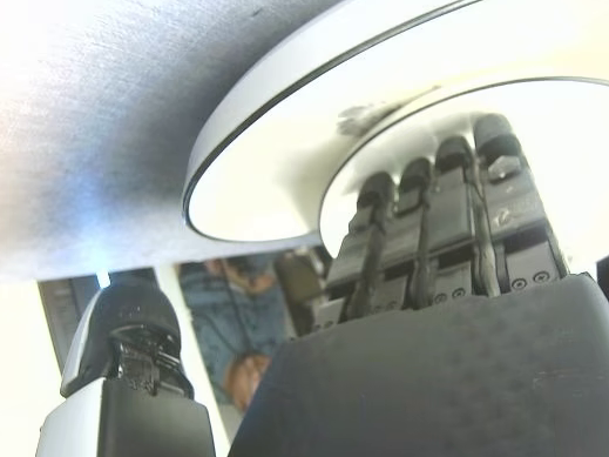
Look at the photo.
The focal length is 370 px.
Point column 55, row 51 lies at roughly 0.100 meters from the camera.
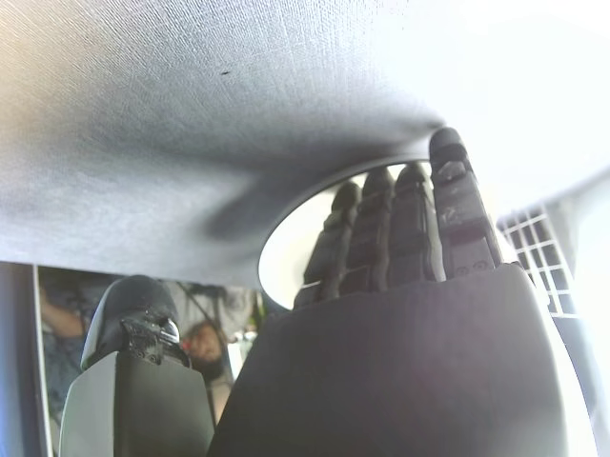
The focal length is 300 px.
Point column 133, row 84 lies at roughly 0.100 meters from the camera.
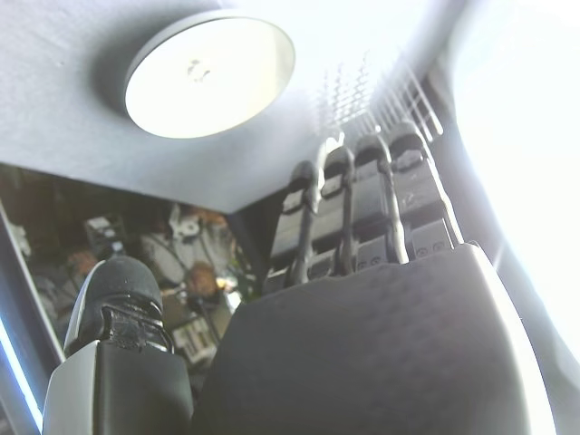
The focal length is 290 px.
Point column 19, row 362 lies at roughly 0.435 meters from the camera.
